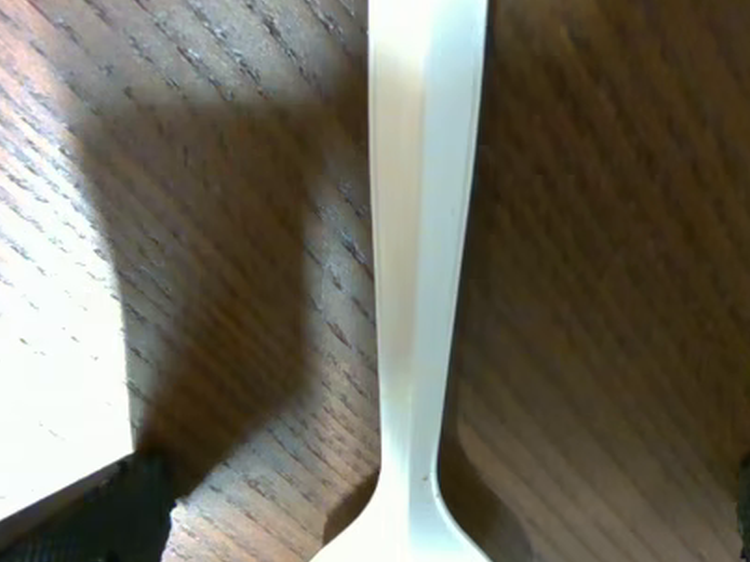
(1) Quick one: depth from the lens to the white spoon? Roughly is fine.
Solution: Roughly 10 centimeters.
